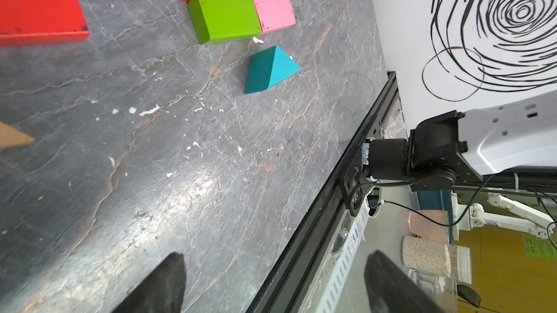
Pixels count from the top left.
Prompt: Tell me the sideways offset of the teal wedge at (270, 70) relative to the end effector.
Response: 0.3 cm left.

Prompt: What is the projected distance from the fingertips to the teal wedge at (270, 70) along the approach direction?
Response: 14.2 cm.

